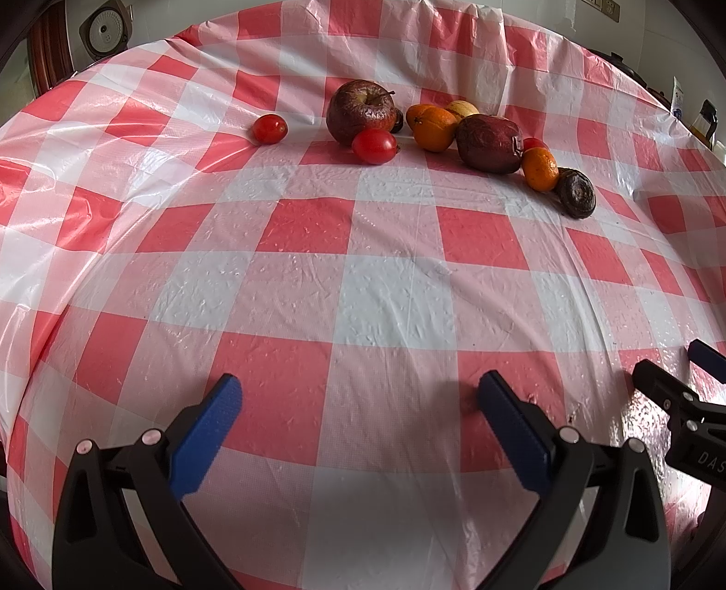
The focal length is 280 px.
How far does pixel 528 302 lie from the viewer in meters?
0.140

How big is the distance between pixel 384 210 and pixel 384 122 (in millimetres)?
99

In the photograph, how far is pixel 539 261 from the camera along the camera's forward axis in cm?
15.9

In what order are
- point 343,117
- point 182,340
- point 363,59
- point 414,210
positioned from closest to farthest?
1. point 182,340
2. point 414,210
3. point 343,117
4. point 363,59

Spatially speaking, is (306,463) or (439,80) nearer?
(306,463)

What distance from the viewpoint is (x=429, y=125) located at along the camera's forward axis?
0.710ft

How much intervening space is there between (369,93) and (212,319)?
22.0 cm

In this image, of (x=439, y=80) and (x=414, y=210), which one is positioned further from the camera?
(x=439, y=80)

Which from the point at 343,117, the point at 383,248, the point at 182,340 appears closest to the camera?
the point at 182,340

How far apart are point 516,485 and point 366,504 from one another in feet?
0.203

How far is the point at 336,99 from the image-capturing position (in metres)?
0.204

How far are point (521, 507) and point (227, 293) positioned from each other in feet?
0.582

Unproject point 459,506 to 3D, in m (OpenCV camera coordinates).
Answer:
(0.038, 0.081, 0.082)

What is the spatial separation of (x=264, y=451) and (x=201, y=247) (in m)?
0.136

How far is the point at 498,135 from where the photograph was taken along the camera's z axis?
0.616ft

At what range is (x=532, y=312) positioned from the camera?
0.135m

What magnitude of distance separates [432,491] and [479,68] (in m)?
0.369

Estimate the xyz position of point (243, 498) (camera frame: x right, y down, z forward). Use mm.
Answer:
(-47, 81, 84)

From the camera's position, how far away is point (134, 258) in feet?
0.536

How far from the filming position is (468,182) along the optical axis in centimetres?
21.3

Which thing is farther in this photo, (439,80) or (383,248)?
(439,80)

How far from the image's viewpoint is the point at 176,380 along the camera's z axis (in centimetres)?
11.2

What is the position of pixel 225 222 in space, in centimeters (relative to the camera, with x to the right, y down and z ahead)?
(-9.8, -5.2, 18.1)
